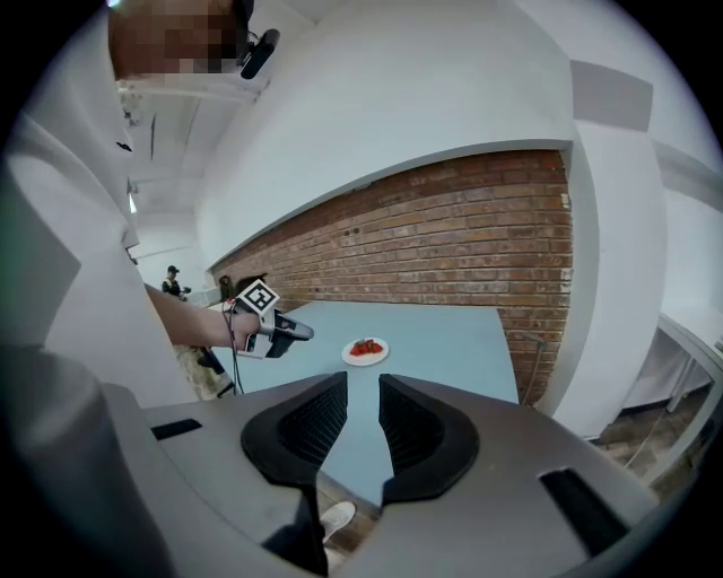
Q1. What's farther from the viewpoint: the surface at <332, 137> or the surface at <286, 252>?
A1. surface at <286, 252>

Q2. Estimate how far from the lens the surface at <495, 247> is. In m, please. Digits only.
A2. 0.620

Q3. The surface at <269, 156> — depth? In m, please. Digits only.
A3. 0.996

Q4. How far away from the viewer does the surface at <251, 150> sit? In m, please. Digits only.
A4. 1.097

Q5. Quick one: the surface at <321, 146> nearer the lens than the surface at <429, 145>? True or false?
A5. False

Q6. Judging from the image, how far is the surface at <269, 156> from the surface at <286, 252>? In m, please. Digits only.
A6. 0.781

